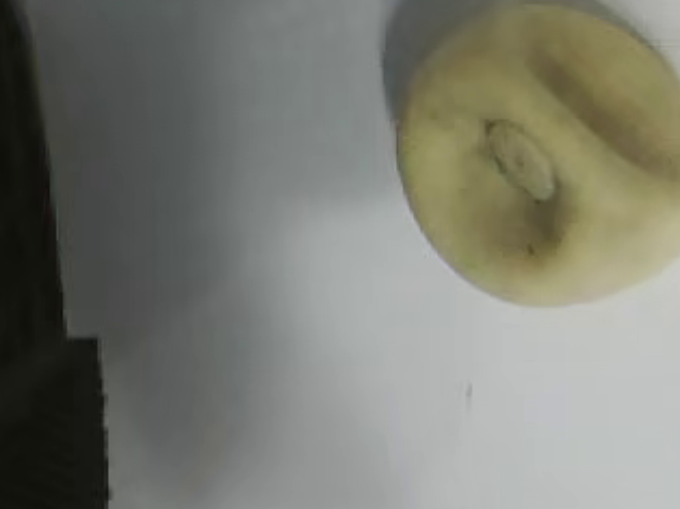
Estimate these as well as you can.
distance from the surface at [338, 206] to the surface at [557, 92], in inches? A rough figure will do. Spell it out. Three inches
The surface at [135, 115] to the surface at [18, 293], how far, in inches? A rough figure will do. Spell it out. Two inches
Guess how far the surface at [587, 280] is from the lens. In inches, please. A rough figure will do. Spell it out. Seven inches
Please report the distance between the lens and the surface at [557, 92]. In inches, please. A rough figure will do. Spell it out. Seven inches
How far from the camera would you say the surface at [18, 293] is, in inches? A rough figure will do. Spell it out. Ten inches
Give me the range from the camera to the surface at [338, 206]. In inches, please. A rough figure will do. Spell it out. Nine inches
